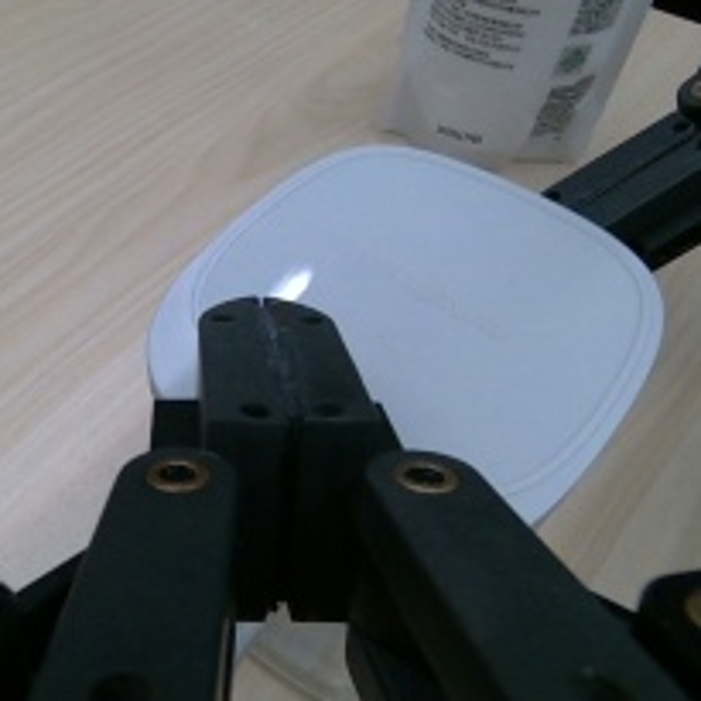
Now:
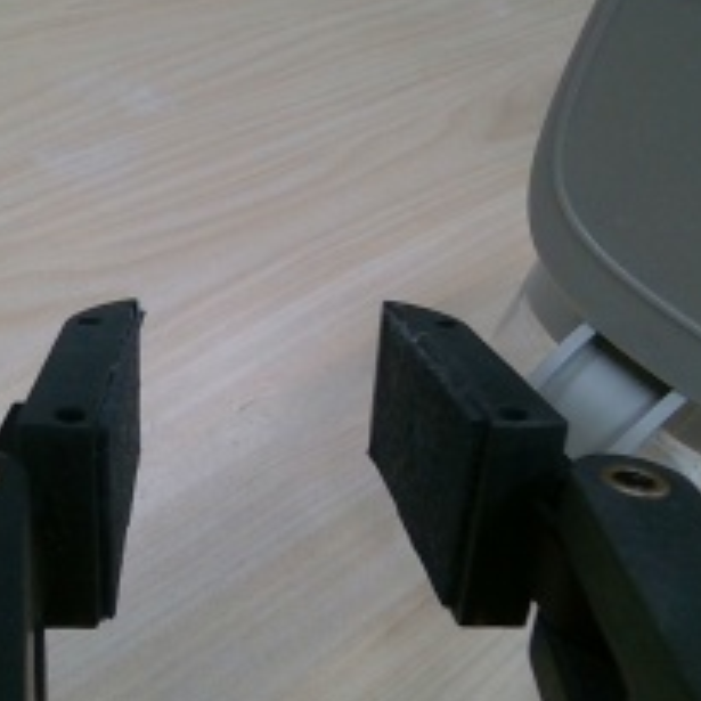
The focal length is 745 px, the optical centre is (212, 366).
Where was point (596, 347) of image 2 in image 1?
moved
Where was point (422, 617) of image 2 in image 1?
out of view
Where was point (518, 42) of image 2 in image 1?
[270, 56]
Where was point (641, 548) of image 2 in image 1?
on the gripper
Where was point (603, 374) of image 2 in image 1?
hidden
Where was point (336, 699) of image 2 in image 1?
out of view
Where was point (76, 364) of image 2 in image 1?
on the gripper
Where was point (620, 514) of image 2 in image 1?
on the gripper
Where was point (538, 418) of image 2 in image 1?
on the gripper
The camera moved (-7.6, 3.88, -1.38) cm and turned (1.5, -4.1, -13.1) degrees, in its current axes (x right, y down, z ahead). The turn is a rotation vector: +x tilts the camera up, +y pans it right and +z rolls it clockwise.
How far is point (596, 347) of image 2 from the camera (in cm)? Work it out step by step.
Match in image 1: it moved, so can't triangulate
Depth ~ 14.1 cm
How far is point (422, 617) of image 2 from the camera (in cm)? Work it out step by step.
Match in image 1: out of view, so can't triangulate
Depth ~ 19.7 cm
